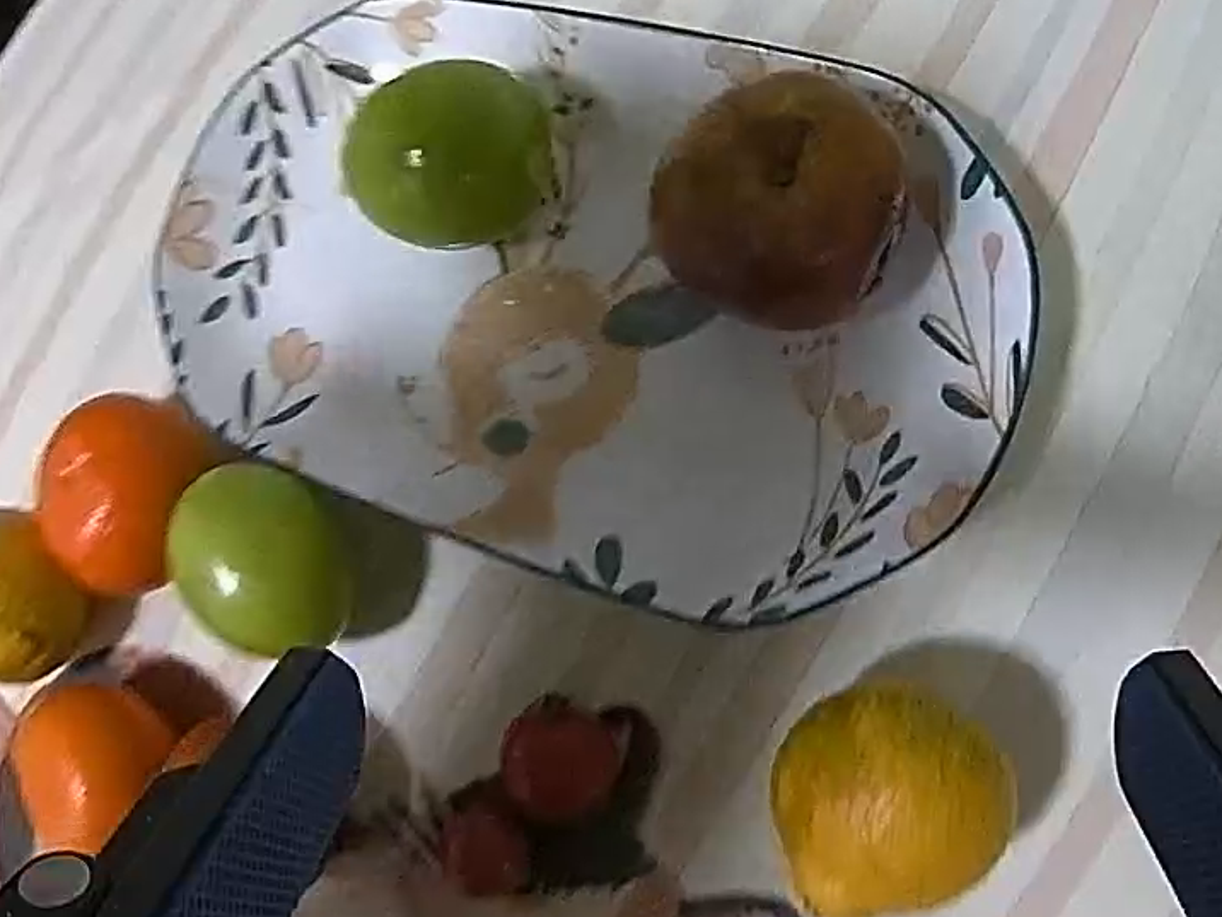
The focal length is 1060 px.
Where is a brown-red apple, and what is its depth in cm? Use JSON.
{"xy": [782, 193], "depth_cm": 24.2}
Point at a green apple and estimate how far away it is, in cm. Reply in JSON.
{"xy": [449, 151], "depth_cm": 27.2}
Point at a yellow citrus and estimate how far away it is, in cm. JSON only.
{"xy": [890, 805], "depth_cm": 21.4}
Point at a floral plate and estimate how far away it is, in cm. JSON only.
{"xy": [267, 344], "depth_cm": 31.8}
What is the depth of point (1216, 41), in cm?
29.7
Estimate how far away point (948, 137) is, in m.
0.275
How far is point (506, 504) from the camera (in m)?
0.281
